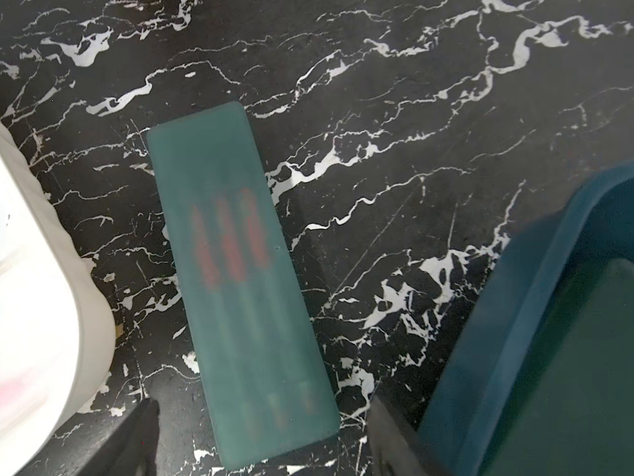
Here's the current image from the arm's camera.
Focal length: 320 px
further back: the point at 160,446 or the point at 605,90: point at 605,90
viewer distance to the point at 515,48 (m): 0.263
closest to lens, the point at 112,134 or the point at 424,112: point at 112,134
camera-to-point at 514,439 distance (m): 0.198
